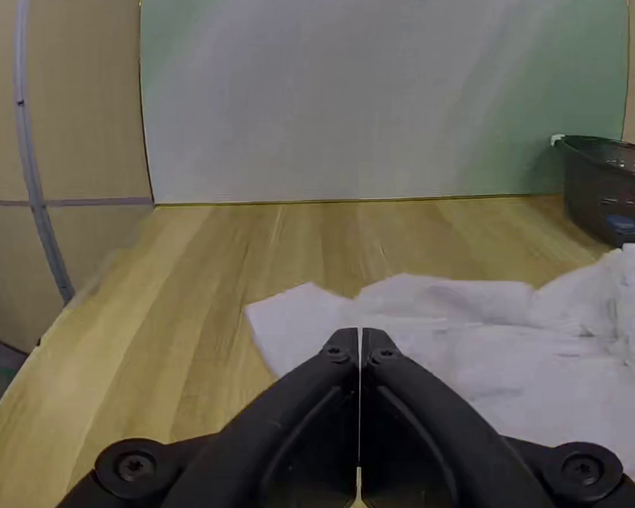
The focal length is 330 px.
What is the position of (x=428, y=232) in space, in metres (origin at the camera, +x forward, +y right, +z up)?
(0.523, 0.184, 0.032)

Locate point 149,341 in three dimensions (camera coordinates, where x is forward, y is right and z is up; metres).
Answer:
(0.332, -0.186, -0.103)

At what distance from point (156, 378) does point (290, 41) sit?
54.7 centimetres

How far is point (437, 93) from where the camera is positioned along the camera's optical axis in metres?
0.532

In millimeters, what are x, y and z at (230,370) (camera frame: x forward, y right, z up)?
(306, -86, -115)

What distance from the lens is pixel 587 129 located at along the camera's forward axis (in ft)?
1.788

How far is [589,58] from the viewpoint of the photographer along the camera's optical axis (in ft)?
1.512

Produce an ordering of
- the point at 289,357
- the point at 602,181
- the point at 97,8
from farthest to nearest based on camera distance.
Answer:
the point at 97,8 > the point at 602,181 > the point at 289,357

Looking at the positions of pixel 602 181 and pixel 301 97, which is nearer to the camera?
pixel 602 181

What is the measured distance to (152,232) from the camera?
0.547m

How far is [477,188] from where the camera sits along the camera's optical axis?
627 mm

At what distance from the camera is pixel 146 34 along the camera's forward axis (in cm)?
47.8

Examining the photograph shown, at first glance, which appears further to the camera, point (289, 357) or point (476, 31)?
point (476, 31)

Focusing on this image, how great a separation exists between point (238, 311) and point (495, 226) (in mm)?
447

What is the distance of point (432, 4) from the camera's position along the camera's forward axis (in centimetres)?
44.7

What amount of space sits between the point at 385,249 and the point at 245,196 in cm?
31.2

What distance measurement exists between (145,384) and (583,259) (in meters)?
0.613

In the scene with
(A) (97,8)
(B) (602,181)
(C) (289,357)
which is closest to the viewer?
(C) (289,357)

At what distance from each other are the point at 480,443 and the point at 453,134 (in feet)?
2.063

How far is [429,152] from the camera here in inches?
23.23

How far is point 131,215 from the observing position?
662 millimetres

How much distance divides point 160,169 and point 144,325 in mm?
381

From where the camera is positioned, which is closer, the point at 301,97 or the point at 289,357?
the point at 289,357
